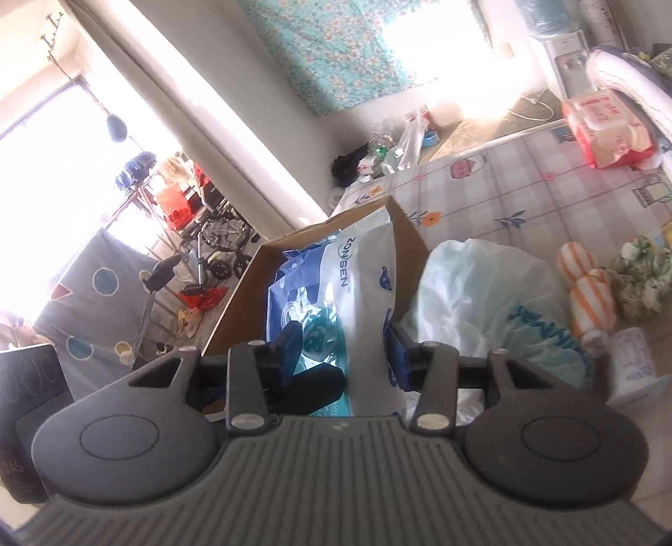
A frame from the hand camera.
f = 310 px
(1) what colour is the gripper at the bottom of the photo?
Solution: the gripper is black and dark grey.
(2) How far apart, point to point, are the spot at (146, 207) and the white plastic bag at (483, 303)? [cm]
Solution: 271.4 cm
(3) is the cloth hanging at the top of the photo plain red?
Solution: no, it's teal with a floral pattern.
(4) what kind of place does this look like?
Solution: it looks like a cluttered room in a home, next to a bright balcony with things hung up in it.
